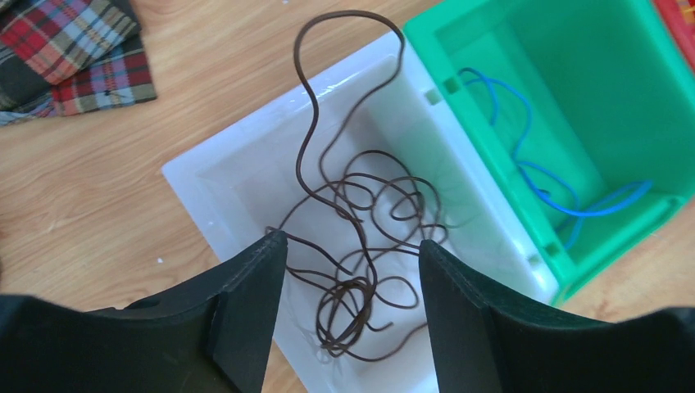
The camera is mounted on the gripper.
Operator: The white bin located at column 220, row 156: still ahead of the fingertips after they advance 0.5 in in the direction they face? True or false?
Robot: True
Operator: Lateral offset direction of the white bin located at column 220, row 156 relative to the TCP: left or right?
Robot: left
